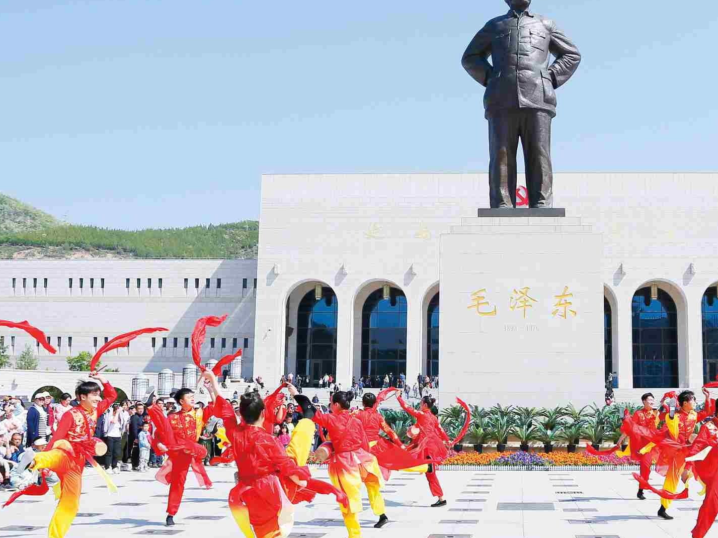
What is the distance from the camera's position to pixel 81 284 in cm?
6627

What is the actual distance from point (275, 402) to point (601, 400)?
1166cm

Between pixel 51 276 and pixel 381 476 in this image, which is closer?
pixel 381 476

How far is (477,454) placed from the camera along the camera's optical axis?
1770 centimetres

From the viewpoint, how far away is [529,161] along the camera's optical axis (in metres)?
18.8

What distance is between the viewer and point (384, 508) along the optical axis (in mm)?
10307

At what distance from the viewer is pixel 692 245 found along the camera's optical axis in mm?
51809

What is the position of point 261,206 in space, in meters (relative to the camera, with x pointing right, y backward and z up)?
(-5.99, -57.15, 3.95)

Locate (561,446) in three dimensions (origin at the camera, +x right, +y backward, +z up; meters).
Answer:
(4.49, -18.96, -3.95)

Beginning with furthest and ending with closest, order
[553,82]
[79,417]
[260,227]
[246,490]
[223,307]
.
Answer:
[223,307], [260,227], [553,82], [79,417], [246,490]

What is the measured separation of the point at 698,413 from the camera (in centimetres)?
945

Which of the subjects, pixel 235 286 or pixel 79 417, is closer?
pixel 79 417

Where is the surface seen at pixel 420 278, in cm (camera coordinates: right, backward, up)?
(391, -5429, -58)

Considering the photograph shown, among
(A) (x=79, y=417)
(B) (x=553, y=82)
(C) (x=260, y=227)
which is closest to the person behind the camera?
(A) (x=79, y=417)

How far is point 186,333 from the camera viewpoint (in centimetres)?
6469

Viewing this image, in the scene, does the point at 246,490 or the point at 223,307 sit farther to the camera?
the point at 223,307

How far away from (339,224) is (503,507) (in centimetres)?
4536

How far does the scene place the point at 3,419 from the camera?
1613cm

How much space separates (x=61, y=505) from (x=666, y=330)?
168 ft

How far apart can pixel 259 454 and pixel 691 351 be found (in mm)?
50160

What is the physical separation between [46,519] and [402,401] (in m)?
4.96

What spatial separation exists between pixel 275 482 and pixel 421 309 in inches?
1921

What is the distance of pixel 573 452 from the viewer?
693 inches
